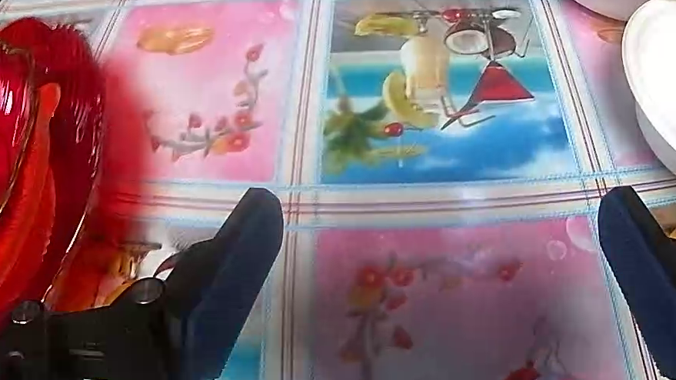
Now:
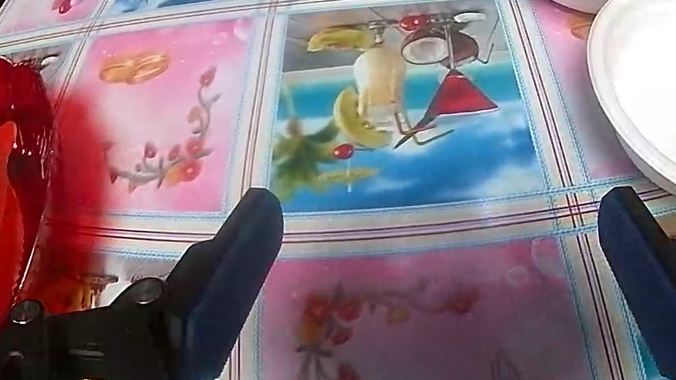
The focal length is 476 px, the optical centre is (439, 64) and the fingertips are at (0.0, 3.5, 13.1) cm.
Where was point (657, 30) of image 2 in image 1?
out of view
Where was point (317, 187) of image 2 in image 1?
[368, 161]
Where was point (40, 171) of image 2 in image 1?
[75, 137]
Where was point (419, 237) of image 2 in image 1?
[466, 211]
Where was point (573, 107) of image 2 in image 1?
[600, 102]
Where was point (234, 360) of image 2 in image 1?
[285, 330]
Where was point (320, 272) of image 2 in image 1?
[374, 241]
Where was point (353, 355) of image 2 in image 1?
[406, 318]
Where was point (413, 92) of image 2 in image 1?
[457, 79]
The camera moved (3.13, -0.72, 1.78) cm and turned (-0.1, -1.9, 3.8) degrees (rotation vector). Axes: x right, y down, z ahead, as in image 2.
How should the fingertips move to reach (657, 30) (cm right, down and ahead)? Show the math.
Match in image 1: out of view, so can't triangulate
Depth by eye ≈ 22.2 cm
Right of the camera ≈ 11.0 cm
Down from the camera ≈ -1.7 cm
From the fingertips = (right, down, depth) - fingertips = (11.0, -1.7, 22.2) - (0.0, 3.5, 13.1) = (11.0, -5.2, 9.1) cm
Between the fingers? no
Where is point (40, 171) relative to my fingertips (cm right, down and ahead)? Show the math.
Match in image 1: (75, 137)
Lens distortion: too large to triangulate
Depth by eye ≈ 14.3 cm
Right of the camera ≈ -16.7 cm
Down from the camera ≈ 4.5 cm
From the fingertips = (right, down, depth) - fingertips = (-16.7, 4.5, 14.3) - (0.0, 3.5, 13.1) = (-16.7, 1.0, 1.2) cm
Between the fingers? no
